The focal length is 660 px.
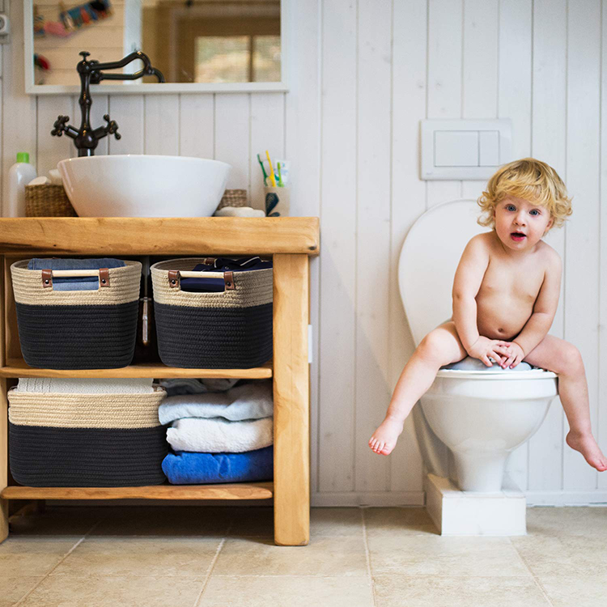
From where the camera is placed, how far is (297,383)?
151 centimetres

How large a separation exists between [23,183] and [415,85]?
3.70ft

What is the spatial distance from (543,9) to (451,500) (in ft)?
4.49

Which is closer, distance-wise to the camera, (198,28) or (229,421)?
(229,421)

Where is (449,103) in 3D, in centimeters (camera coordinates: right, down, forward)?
(41, -57, 187)

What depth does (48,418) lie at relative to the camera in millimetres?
1539

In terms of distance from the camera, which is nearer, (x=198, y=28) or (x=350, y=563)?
(x=350, y=563)

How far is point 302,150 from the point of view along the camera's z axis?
188cm

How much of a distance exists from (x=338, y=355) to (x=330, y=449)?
27 centimetres

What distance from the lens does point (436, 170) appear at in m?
1.86

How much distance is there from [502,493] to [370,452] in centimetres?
41

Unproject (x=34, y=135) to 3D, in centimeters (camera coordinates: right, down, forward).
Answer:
(-78, -49, 192)

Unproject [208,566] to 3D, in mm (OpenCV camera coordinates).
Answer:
(-204, 564, 1415)

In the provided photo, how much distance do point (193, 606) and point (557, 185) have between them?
1196 mm

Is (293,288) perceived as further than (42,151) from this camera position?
No

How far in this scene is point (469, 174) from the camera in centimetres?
186

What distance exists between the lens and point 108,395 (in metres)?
1.53

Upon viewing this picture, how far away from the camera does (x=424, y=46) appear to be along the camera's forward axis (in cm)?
186

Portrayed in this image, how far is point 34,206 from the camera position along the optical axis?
5.71ft

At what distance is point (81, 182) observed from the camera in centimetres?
154

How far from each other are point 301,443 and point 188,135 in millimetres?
955
